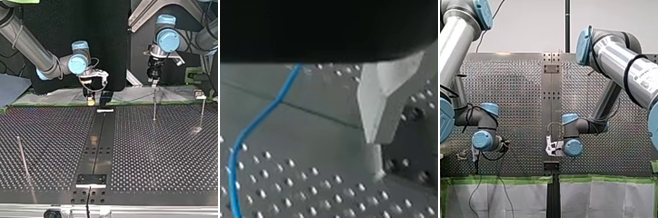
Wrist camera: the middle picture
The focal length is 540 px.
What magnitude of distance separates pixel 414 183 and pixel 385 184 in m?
0.025

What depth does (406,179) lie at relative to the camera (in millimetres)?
469

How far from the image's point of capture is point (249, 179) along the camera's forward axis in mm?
403

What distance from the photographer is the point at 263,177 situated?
16.14 inches

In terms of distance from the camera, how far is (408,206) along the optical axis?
45.5cm

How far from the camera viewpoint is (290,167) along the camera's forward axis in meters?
0.429

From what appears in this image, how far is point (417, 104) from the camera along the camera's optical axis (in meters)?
0.564

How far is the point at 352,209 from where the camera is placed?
0.425 m

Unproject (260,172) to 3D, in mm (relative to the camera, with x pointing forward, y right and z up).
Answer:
(413, -52, -49)

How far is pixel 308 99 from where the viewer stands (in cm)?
50.0

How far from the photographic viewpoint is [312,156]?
44.8cm

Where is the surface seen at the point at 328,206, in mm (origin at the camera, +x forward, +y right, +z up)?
(419, -1, -74)

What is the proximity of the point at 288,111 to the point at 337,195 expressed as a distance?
90 mm

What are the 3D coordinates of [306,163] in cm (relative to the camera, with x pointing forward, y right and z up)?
(44.0, -1.8, -4.4)
